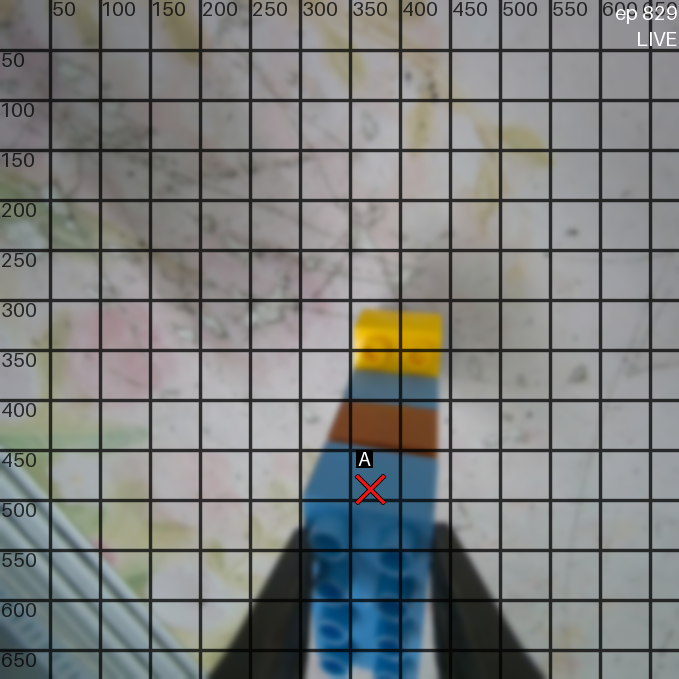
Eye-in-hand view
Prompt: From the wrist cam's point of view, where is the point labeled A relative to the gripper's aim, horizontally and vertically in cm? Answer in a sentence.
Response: Shift it 0.0 centimetres to the right and 1.7 centimetres up.

